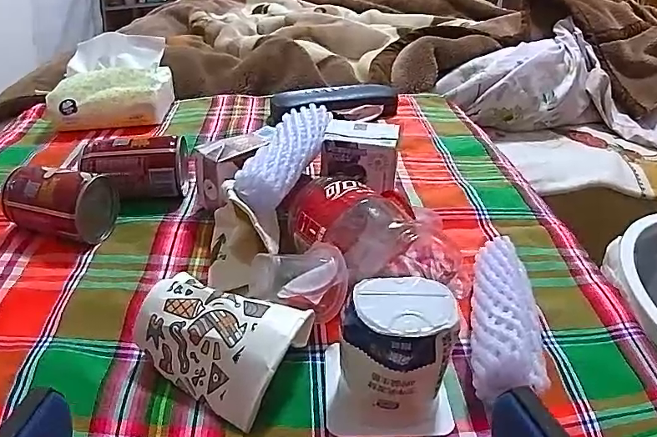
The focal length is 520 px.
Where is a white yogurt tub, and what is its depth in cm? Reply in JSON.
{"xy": [399, 350], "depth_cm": 20.1}
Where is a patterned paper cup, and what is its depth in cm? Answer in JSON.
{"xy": [219, 346], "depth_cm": 23.4}
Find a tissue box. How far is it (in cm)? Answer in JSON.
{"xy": [111, 92], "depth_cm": 54.0}
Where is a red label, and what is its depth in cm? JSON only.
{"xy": [322, 208], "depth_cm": 29.6}
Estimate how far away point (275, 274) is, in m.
0.28
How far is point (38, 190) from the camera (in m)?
0.34
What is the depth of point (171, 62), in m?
0.72
